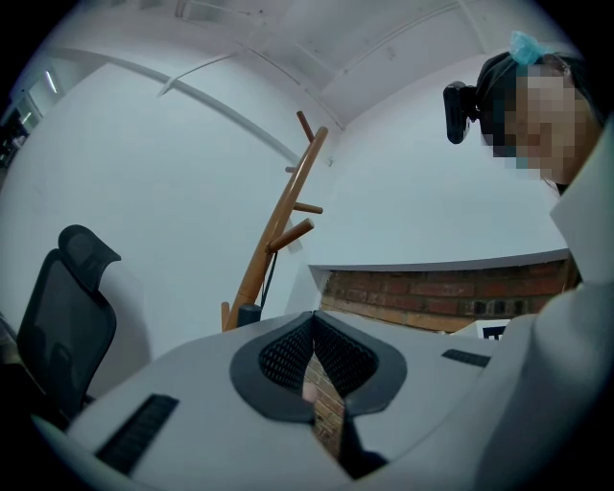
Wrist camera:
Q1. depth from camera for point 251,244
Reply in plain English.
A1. Point 251,244 sits 76.9 cm from the camera.

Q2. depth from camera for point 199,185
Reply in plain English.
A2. Point 199,185 sits 62.1 cm from the camera.

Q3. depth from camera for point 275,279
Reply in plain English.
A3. Point 275,279 sits 78.6 cm from the camera.

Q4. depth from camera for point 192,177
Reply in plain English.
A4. Point 192,177 sits 60.0 cm from the camera.

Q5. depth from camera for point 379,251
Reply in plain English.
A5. Point 379,251 sits 50.5 cm from the camera.

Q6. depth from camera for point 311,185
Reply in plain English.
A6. Point 311,185 sits 92.8 cm from the camera.

